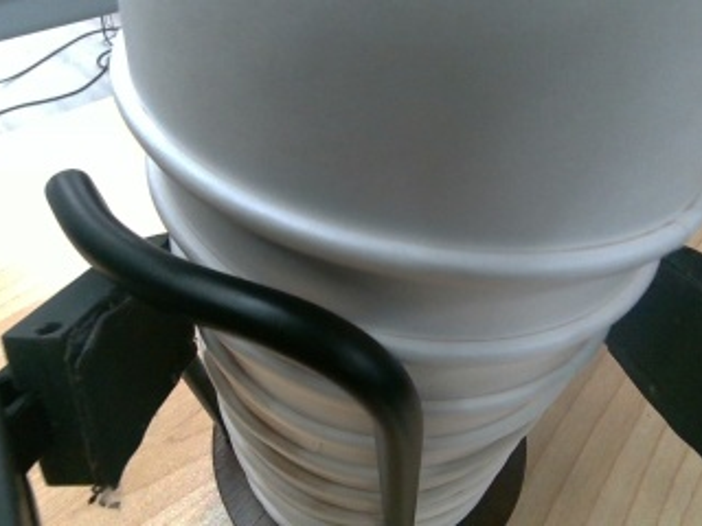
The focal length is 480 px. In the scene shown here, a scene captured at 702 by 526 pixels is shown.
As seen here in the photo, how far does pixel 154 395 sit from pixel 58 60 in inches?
88.62

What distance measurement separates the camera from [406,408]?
55mm

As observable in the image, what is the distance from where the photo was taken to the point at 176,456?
0.551 feet

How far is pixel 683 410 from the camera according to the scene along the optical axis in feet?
0.244

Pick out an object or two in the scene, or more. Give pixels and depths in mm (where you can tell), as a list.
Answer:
- nested rims (463,437): 78 mm
- black cable (235,318)

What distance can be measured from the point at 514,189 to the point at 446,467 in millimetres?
63

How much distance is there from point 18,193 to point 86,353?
26.1cm

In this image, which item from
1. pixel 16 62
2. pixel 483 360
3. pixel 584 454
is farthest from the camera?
pixel 16 62

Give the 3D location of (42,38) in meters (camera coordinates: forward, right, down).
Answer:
(2.008, -1.277, -0.933)

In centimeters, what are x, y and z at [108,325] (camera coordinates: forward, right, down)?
(6.9, -3.4, 0.9)

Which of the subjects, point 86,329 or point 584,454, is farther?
point 584,454

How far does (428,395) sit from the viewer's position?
6.8 centimetres

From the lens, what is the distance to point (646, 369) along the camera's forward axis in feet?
0.264

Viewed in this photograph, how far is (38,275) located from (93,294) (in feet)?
0.629

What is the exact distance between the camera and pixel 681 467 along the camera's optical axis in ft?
0.534

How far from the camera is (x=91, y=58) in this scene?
1.898m

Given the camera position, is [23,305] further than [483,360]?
Yes

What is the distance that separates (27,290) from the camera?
8.73 inches
